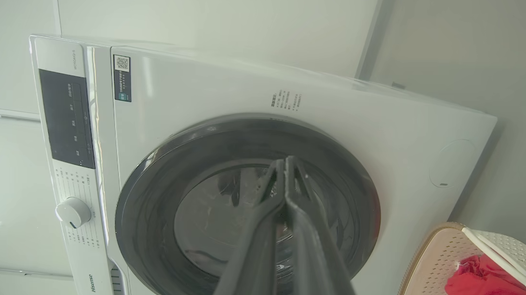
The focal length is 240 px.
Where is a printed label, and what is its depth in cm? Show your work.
Location: (285, 99)
Opposite edges: (272, 97), (300, 102)
Apparent size = √((300 − 272)² + (102 − 97)²) = 28 px
Actual size ≈ 4.6 cm
Distance = focal length × actual size ÷ apparent size = 240 × 4.6 ÷ 28 = 39.4 cm
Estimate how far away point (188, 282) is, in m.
0.435
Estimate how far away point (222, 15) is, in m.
0.811
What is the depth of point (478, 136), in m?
0.443
